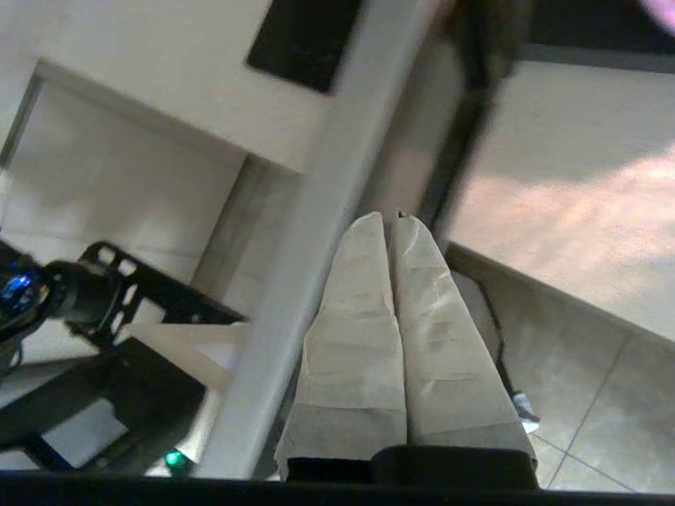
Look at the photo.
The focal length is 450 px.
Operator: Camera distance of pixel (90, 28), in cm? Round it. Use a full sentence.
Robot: Along the camera's viewing axis, pixel (90, 28) is 71 cm out.
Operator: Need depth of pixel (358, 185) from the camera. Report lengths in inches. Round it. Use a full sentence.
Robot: Pixel (358, 185) appears at a camera distance of 9 in.
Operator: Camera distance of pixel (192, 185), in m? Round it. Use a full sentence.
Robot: The camera is separated from pixel (192, 185) by 1.36 m.
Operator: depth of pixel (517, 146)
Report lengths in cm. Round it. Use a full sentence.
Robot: Looking through the camera, pixel (517, 146) is about 46 cm away.
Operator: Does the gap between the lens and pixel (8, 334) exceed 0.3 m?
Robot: Yes
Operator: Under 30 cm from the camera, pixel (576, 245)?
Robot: No
